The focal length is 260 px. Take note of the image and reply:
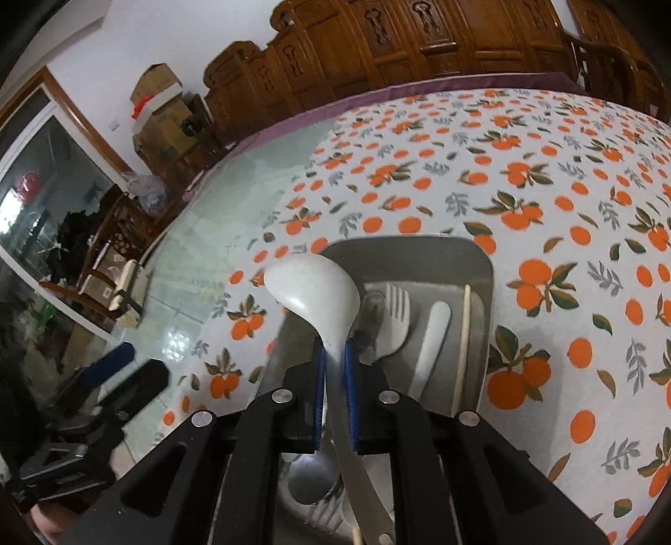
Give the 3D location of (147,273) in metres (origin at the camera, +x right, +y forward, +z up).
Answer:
(-0.510, 0.573, 0.025)

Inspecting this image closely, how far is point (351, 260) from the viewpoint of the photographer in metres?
0.189

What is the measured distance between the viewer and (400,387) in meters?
0.156

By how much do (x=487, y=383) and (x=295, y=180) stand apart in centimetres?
38.7

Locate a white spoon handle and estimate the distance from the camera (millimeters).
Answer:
[434, 336], 156 millimeters

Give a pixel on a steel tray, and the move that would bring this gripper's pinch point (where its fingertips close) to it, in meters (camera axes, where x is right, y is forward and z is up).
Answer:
(403,256), offset (0.046, 0.041, 0.055)

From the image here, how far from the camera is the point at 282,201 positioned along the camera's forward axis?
0.378 metres

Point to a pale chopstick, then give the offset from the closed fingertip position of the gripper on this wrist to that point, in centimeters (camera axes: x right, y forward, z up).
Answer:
(464, 336), offset (8.4, 2.2, 0.2)

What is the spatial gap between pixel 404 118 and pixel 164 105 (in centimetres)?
181.3

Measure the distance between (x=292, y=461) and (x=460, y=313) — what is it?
0.162m

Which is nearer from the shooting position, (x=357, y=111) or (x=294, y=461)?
(x=294, y=461)

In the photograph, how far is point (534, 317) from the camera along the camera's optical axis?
0.136 metres

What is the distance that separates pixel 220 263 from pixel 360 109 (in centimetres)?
44.1

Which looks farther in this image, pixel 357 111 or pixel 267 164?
pixel 267 164

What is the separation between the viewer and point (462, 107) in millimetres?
319

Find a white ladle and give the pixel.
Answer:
(313, 289)

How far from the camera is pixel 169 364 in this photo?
0.993 feet

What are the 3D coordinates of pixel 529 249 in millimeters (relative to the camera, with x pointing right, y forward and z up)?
(154, 161, 26)

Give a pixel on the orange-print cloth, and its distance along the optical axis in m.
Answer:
(545,189), 0.177 m

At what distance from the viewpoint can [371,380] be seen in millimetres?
91

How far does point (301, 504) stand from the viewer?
0.133 meters

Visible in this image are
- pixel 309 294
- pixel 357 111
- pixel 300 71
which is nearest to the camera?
pixel 309 294

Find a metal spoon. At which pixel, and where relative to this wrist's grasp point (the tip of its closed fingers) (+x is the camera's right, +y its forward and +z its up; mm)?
[313,478], offset (-16, 13, -100)
